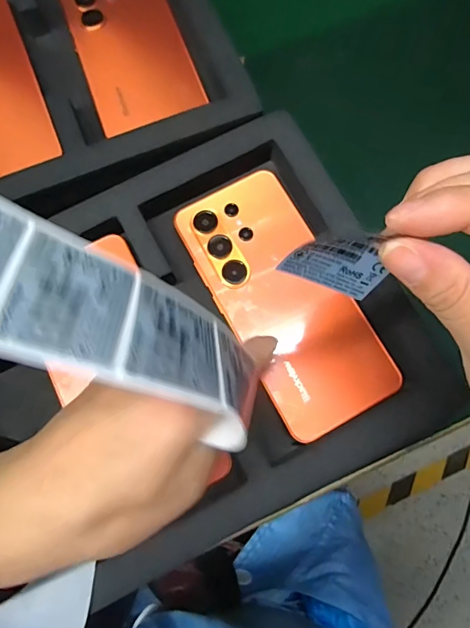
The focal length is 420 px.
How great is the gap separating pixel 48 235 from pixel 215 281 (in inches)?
5.72

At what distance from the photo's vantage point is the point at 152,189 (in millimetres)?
269

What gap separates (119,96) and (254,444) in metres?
0.26

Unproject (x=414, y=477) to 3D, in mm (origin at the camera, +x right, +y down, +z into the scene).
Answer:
(435, 397, 1008)

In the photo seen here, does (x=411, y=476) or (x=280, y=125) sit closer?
(x=280, y=125)

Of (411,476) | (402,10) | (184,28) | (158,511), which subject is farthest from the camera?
(411,476)

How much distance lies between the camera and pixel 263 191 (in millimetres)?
283

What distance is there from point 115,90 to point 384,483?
1024 mm

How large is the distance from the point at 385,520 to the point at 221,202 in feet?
3.20

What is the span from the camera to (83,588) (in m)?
0.21

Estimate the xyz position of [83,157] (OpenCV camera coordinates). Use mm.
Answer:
(-100, -103, 273)

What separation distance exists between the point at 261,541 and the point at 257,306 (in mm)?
288

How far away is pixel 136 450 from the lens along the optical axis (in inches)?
6.05

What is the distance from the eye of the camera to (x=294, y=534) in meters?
0.45

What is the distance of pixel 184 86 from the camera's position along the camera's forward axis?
29.9cm

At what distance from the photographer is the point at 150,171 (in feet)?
0.89

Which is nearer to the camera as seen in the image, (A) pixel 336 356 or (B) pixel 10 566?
(B) pixel 10 566

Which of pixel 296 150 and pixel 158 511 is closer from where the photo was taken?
pixel 158 511

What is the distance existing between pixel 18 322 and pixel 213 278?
16.2 cm

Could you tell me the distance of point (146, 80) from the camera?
0.30 metres

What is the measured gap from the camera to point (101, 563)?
222mm

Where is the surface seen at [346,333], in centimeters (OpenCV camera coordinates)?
(7.1, 1.3, 26.2)

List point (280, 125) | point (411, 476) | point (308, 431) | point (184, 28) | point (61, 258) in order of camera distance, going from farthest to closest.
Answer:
point (411, 476) → point (184, 28) → point (280, 125) → point (308, 431) → point (61, 258)
